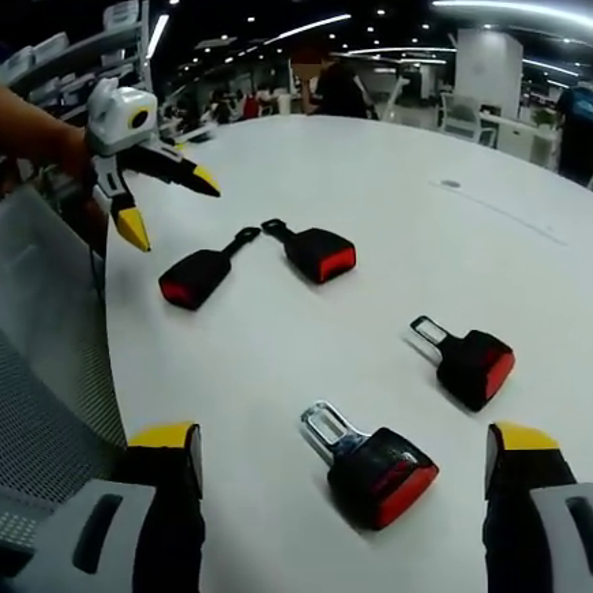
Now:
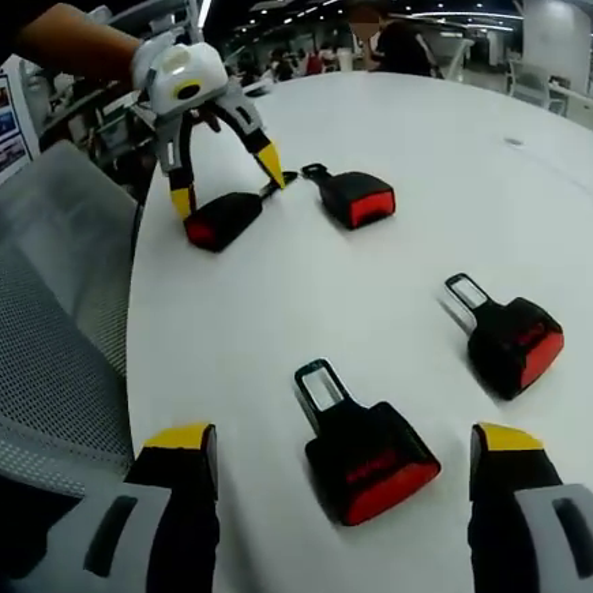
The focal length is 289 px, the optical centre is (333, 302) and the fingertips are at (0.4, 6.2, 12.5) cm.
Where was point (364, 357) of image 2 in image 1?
[354, 395]
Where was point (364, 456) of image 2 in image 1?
[381, 468]
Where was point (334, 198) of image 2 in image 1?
[299, 254]
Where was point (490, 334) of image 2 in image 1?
[456, 361]
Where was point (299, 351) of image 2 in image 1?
[294, 396]
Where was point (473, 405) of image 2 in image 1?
[449, 420]
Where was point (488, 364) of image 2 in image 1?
[457, 385]
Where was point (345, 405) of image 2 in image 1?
[350, 437]
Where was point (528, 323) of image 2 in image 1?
[484, 349]
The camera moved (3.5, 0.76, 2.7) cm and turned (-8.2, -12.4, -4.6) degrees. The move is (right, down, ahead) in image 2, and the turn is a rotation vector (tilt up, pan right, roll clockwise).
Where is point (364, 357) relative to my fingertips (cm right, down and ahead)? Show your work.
Match in image 1: (354, 395)
Lens distortion: small
With the camera's turn undone = (354, 395) rotated by (8.2, 12.4, 4.6) degrees = (411, 357)
Parallax in x = 411 - 364 = 47 px
Pixels from centre = 411 - 333 = 78 px
Depth = (focal length * move right - pixels from centre * move ahead) / parallax = (289 * 3.5 - 78 * 2.7) / 47 = (1011.5 - 210.6) / 47 = 800.9 / 47 = 17.0 cm
Right of the camera = (x - centre x) * depth / focal length = (364 - 333) * 17.0 / 289 = 1.8 cm
Down from the camera = (y - centre y) * depth / focal length = (357 - 302) * 17.0 / 289 = 3.2 cm
From the fingertips = (right, down, depth) - fingertips = (1.8, 3.2, 17.0) - (0.4, 6.2, 12.5) = (1.4, -3.0, 4.5) cm
Would closing now pinch that exact spot? no
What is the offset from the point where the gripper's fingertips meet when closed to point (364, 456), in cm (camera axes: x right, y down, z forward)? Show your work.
Match in image 1: (381, 468)
Lens distortion: noticeable, but triangulation still works here
With the camera's turn undone = (381, 468) rotated by (8.2, 12.4, 4.6) degrees = (431, 430)
Parallax in x = 431 - 364 = 67 px
Pixels from centre = 431 - 333 = 98 px
Depth = (focal length * move right - pixels from centre * move ahead) / parallax = (289 * 3.5 - 98 * 2.7) / 67 = (1011.5 - 264.6) / 67 = 746.9 / 67 = 11.1 cm
Right of the camera ≈ 1.3 cm
Down from the camera ≈ 6.6 cm
From the fingertips = (right, down, depth) - fingertips = (1.3, 6.6, 11.1) - (0.4, 6.2, 12.5) = (0.9, 0.4, -1.4) cm
Would closing now pinch that exact spot? yes
